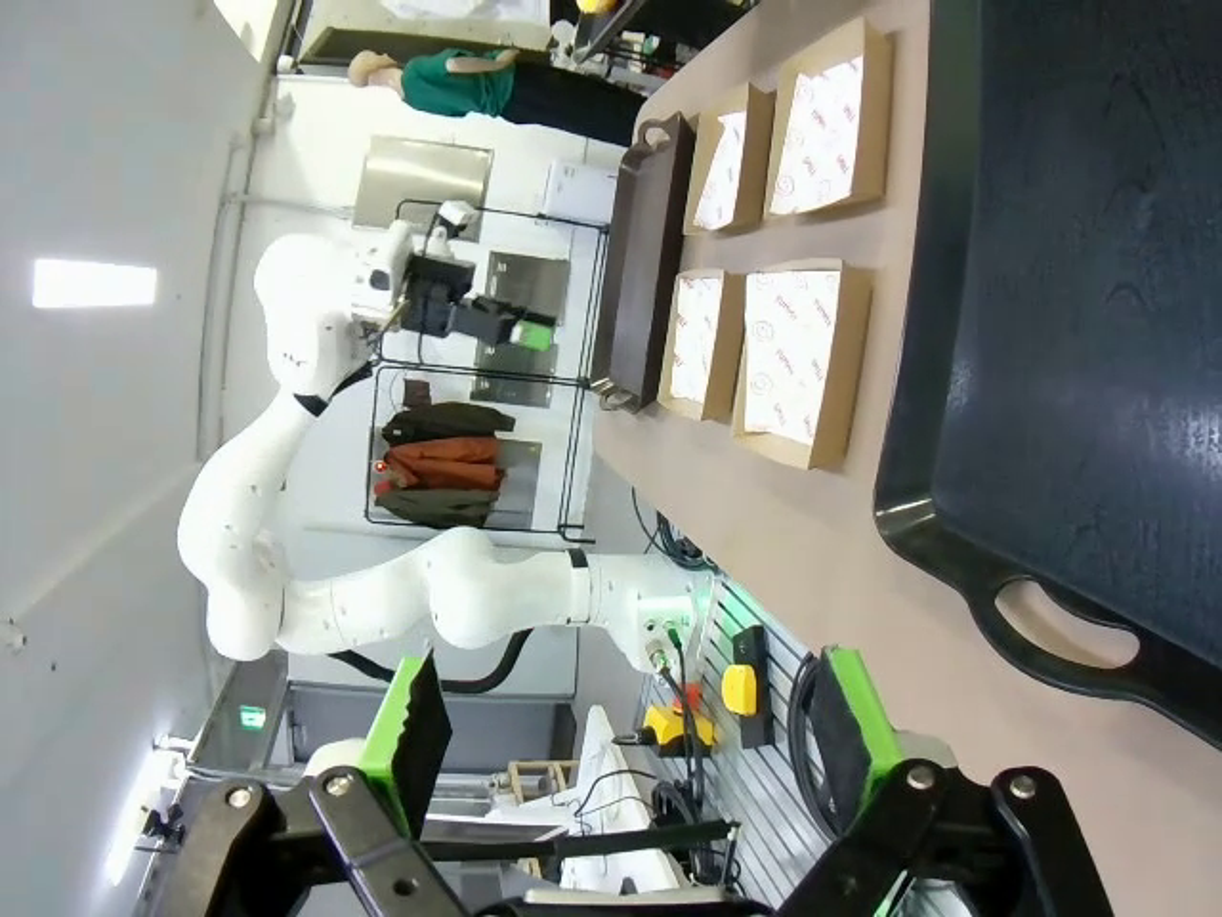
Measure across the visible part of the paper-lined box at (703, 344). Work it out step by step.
True span ≈ 14.9 cm
Edge pixels: (693, 419), (714, 269)
Span in pixels = √((714 − 693)² + (419 − 269)²) = 151 px
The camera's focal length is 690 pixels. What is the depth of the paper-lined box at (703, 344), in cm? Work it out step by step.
Distance = focal length × true span ÷ span in pixels = 690 × 14.9 ÷ 151 = 68.1 cm
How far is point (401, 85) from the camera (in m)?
2.476
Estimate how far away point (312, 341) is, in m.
0.679
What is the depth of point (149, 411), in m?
2.964
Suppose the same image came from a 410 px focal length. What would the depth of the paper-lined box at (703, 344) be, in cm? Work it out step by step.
Distance = focal length × true span ÷ span in pixels = 410 × 14.9 ÷ 151 = 40.5 cm
